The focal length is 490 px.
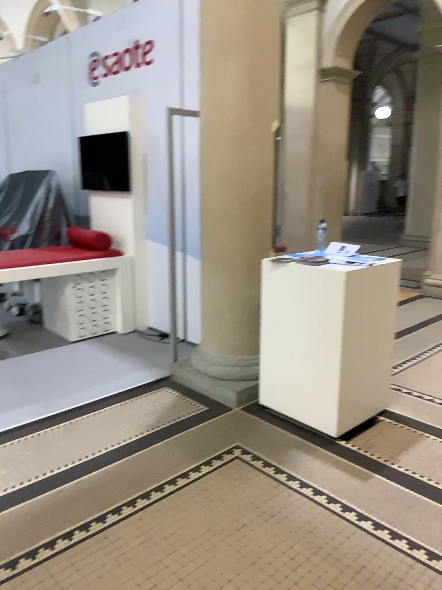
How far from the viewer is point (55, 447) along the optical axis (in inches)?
107

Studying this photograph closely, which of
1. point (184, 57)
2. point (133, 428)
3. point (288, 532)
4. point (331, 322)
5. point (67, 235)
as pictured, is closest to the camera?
point (288, 532)

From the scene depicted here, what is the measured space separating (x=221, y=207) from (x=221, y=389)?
123 cm

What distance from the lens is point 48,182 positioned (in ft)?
16.1

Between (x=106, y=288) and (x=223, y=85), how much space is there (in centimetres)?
233

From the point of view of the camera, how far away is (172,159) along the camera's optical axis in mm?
4281

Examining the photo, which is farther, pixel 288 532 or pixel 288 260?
pixel 288 260

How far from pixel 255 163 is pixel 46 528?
2333 mm

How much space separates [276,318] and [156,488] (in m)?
1.22

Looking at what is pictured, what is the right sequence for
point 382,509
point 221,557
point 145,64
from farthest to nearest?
point 145,64 > point 382,509 > point 221,557

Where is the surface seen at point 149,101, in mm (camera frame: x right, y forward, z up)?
(-634, 4398, 1682)

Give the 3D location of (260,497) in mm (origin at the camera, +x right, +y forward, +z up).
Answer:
(189, 2301, -984)

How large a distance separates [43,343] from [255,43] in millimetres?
3054

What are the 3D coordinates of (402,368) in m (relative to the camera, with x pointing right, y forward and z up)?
(1.48, 3.96, -0.65)

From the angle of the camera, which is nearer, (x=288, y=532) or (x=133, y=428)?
(x=288, y=532)

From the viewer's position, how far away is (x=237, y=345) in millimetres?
3420

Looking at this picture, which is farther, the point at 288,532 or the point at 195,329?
the point at 195,329

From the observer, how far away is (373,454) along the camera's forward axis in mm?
2652

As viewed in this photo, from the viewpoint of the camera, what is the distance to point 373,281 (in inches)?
111

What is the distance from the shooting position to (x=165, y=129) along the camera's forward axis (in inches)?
169

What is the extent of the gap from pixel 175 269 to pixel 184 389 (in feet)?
4.26

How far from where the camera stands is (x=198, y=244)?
3.84m

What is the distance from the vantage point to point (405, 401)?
10.9 feet
